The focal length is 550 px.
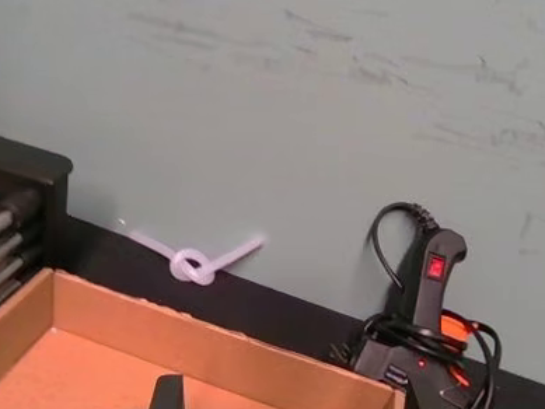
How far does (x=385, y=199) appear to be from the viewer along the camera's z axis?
338 mm

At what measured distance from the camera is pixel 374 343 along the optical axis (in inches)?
11.74

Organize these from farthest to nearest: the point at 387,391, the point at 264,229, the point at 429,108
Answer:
the point at 264,229
the point at 429,108
the point at 387,391

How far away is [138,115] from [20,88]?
9.3cm

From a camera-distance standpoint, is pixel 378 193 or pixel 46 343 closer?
pixel 46 343

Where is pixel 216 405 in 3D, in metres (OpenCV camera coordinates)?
(-0.030, 0.109, 0.295)

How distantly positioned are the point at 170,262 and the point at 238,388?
12.7cm

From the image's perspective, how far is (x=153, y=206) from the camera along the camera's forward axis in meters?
0.40

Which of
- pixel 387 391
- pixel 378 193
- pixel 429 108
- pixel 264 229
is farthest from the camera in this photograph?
pixel 264 229

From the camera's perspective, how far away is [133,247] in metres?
0.41

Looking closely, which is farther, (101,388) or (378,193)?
(378,193)

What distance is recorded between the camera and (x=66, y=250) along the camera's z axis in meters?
0.39

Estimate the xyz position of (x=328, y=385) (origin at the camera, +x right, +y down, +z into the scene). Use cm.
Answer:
(3.0, 9.6, 28.7)

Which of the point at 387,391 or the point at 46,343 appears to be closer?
the point at 387,391

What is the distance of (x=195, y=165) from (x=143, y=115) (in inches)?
1.86

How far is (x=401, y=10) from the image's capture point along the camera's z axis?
28.9 cm

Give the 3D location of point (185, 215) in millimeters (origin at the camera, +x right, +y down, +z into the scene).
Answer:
(-61, 8, 391)

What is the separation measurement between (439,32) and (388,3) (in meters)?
0.03

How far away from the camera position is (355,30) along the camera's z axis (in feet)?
0.99

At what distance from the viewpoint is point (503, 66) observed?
28.4 centimetres

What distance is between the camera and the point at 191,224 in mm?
394

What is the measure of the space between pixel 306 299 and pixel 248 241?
5.8 cm

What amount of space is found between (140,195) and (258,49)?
0.461ft
